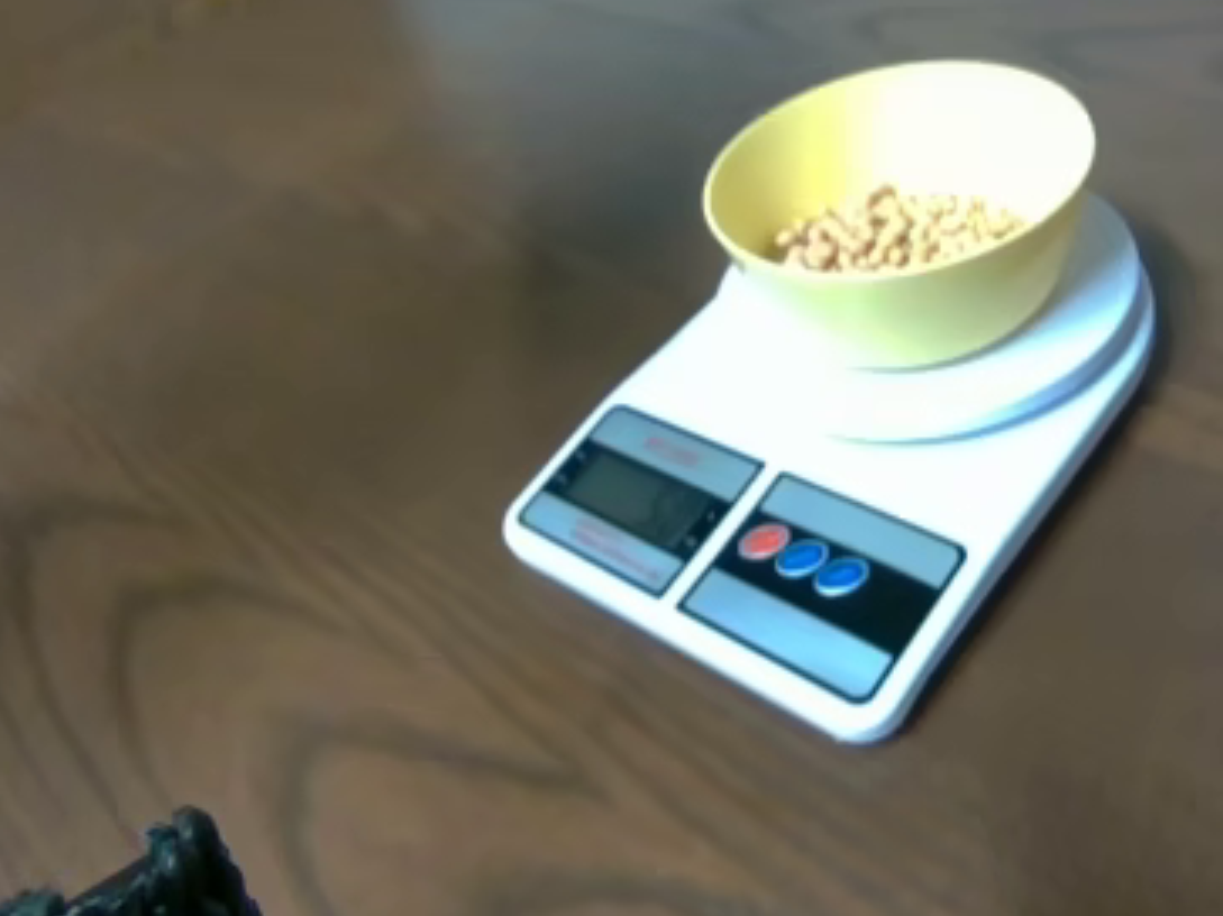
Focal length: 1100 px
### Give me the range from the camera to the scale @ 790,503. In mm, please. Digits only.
334

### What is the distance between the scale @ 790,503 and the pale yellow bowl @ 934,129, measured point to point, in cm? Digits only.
14.5

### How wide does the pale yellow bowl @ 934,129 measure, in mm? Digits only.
113

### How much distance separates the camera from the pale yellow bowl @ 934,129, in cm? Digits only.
37.7

